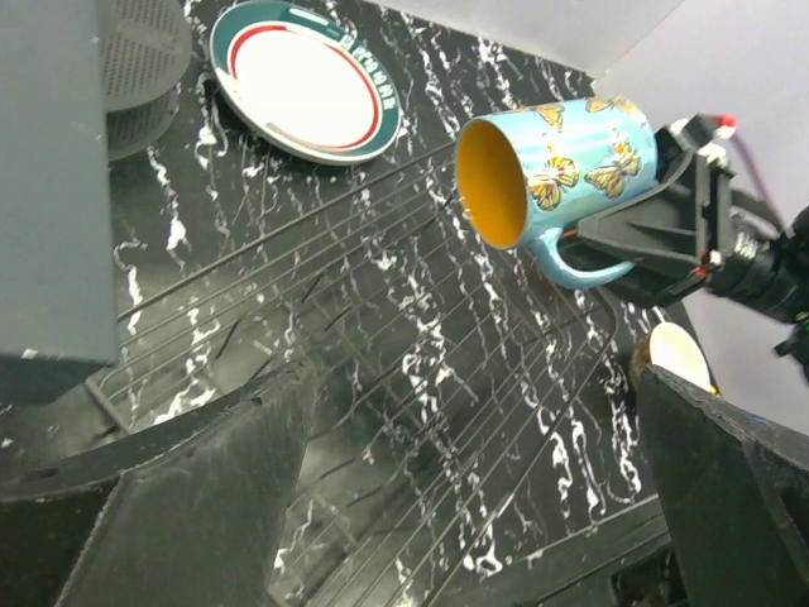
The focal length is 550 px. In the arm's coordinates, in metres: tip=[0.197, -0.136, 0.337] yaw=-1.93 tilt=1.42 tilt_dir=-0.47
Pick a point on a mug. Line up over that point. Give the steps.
Mug: at (554, 158)
Where the gripper would land: (206, 517)
Gap right in the image ≈ 0.093 m
Gap up in the image ≈ 0.177 m
Image right, in the arm's axes = (cos(yaw), sin(yaw)) = (cos(-1.93), sin(-1.93)) = (-0.352, -0.936)
Image up, in the arm's axes = (-sin(yaw), cos(yaw)) = (0.936, -0.352)
Move = gap right * image right + gap up * image up = 0.093 * (-0.352, -0.936) + 0.177 * (0.936, -0.352) = (0.133, -0.149) m
Goal = tip + move = (0.197, -0.136) + (0.133, -0.149) = (0.330, -0.285) m
Distance to move = sqrt(0.133^2 + (-0.149)^2) = 0.200 m
Lined up already (within 0.02 m)? 0.200 >= 0.02, so no
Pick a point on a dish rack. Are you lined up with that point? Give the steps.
Dish rack: at (458, 348)
Where the gripper would land: (206, 517)
Gap right in the image ≈ 0.205 m
Gap up in the image ≈ 0.187 m
Image right, in the arm's axes = (cos(yaw), sin(yaw)) = (cos(-1.93), sin(-1.93)) = (-0.352, -0.936)
Image up, in the arm's axes = (-sin(yaw), cos(yaw)) = (0.936, -0.352)
Move = gap right * image right + gap up * image up = 0.205 * (-0.352, -0.936) + 0.187 * (0.936, -0.352) = (0.103, -0.258) m
Goal = tip + move = (0.197, -0.136) + (0.103, -0.258) = (0.300, -0.394) m
Distance to move = sqrt(0.103^2 + (-0.258)^2) = 0.278 m
Lined up (within 0.02 m)? 0.278 >= 0.02, so no
